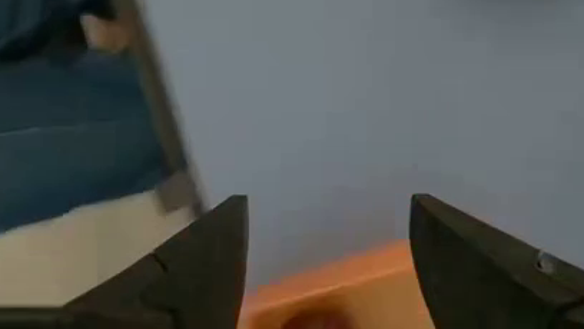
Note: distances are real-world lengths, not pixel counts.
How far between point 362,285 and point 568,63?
0.190 m

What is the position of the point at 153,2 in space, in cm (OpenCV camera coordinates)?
(-10.2, -11.9, 32.7)

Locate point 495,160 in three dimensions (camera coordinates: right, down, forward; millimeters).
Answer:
(129, -3, 295)

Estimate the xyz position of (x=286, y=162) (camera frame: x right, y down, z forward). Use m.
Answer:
(-0.004, -0.002, 0.326)

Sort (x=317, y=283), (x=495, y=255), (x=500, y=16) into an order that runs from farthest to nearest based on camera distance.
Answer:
(x=317, y=283), (x=500, y=16), (x=495, y=255)

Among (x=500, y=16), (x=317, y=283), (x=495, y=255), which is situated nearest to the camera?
(x=495, y=255)

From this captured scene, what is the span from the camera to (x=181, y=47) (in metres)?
0.329

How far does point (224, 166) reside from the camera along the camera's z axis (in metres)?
0.337

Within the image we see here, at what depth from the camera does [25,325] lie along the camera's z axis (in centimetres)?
3.4

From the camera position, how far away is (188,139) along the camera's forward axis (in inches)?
13.40

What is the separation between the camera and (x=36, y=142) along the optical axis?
0.499 meters

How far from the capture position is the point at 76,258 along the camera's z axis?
1.244 m

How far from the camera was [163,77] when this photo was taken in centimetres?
34.0

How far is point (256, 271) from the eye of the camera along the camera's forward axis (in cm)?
34.6

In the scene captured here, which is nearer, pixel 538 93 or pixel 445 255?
pixel 445 255

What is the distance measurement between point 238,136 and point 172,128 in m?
0.057

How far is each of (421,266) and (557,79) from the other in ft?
0.769

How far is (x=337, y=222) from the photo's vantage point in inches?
12.81

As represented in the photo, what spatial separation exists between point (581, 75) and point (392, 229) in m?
0.150

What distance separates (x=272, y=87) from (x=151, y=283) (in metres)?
0.264

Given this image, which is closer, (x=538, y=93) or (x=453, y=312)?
(x=453, y=312)

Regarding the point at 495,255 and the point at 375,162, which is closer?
the point at 495,255

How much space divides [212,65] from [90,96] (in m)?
0.248
